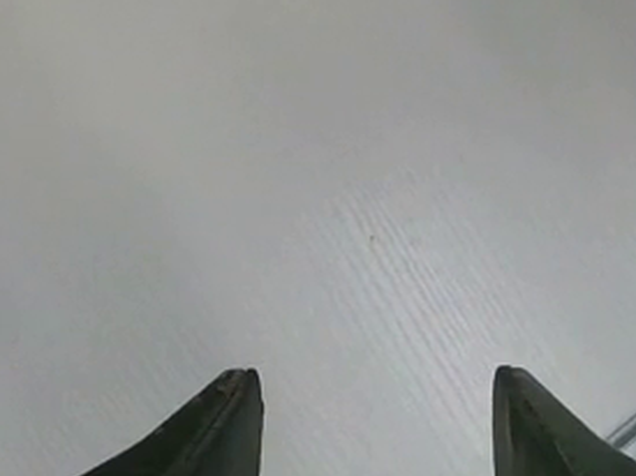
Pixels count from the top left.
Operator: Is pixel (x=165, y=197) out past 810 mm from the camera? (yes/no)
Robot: No.
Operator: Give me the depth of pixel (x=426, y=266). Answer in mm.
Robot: Looks like 378 mm.
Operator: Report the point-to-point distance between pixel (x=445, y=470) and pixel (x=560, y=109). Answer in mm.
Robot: My estimate is 169 mm.
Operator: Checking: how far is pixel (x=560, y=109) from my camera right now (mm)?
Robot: Around 406 mm.
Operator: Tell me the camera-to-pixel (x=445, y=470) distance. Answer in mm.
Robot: Depth: 364 mm.
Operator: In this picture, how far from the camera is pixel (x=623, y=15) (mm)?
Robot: Close to 422 mm.
